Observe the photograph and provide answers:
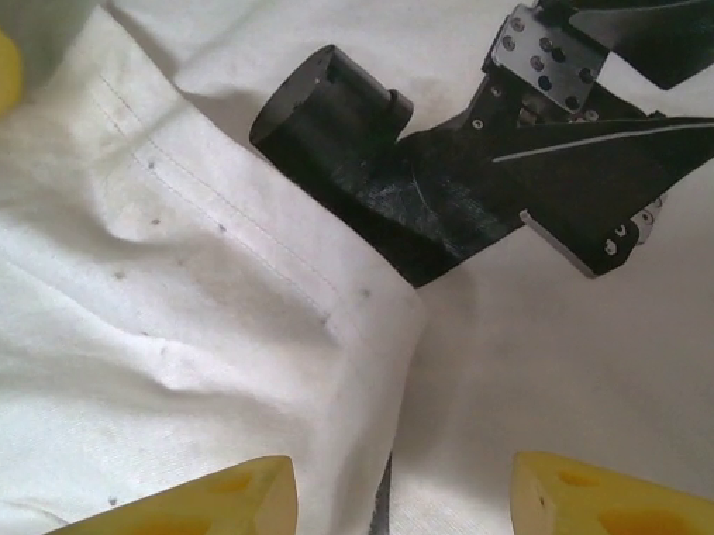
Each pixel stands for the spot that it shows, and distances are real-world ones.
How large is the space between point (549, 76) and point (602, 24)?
1.8 cm

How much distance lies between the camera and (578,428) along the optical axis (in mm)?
122

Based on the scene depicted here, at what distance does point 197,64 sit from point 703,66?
14.1 centimetres

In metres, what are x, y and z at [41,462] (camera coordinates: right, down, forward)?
(-0.075, 0.046, 0.135)

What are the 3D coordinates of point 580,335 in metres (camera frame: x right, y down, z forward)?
(0.052, 0.016, 0.124)

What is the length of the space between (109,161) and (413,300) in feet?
0.293

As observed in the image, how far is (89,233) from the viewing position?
14.0 centimetres

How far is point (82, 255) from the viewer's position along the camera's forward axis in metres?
0.137

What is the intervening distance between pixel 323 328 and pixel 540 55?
8.8 cm

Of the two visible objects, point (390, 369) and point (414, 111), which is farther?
point (414, 111)

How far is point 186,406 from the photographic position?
0.128 m

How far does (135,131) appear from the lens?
0.501 feet

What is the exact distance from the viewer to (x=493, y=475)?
126mm

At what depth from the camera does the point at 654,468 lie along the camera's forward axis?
0.115 m

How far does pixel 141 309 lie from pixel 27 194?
0.047 m

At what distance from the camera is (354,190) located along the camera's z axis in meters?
0.147

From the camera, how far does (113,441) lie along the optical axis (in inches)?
5.12

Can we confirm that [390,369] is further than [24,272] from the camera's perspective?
No

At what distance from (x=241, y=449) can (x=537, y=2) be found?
0.133 m

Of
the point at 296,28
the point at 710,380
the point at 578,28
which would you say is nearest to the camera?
the point at 710,380

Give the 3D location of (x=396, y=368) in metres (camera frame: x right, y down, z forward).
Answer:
(0.009, 0.022, 0.121)

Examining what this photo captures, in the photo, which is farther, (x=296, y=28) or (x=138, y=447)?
(x=296, y=28)

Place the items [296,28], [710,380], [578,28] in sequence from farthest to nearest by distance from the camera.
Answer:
[296,28]
[578,28]
[710,380]
